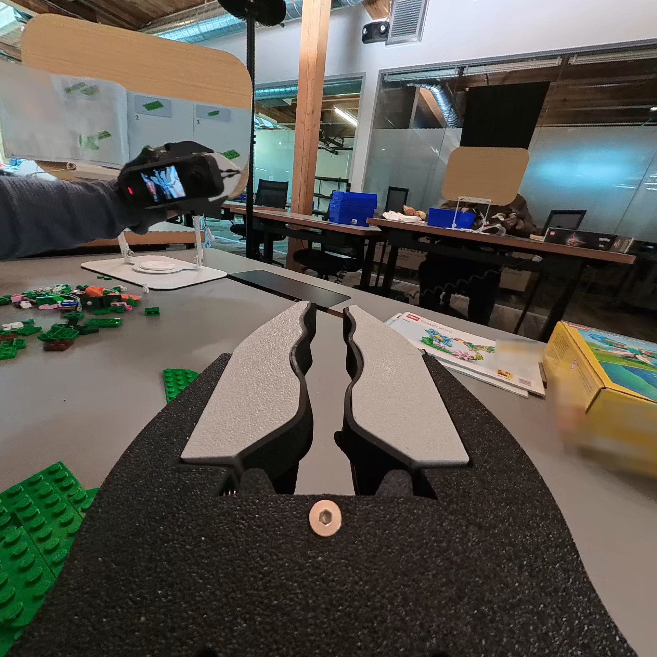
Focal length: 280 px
Which is closer: the point at column 481, row 551, the point at column 25, row 364? -> The point at column 481, row 551
Compute the depth of the point at column 248, row 613 in camera coordinates. Give it in cm. -> 3.9 centimeters
Give me the range from the camera to the point at column 381, row 449. Give it in cm. -> 6.5 centimeters
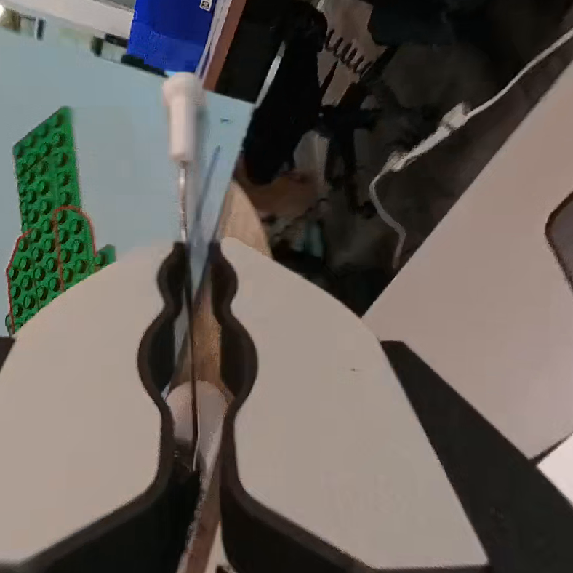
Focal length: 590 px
Which is closer: the point at column 342, row 429, the point at column 507, row 64? -> The point at column 342, row 429
Compute the depth of the point at column 69, row 373 in camera coordinates. Give it in cm. -> 8.4 centimeters
Give me the range from the camera to the point at column 424, row 26. Give it in cm. -> 176.5 centimeters
